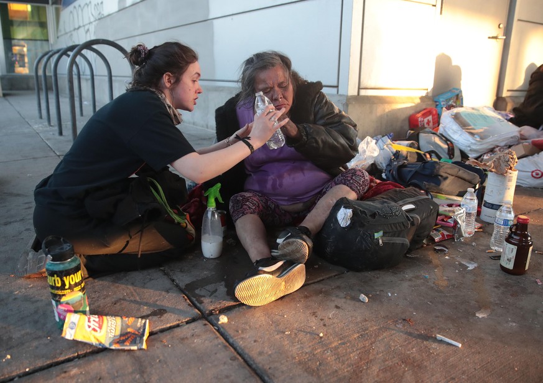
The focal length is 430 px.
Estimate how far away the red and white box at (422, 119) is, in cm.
537.9
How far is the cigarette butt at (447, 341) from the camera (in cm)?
181.6
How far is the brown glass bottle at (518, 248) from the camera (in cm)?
235.4
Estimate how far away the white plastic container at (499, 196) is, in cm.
314.1
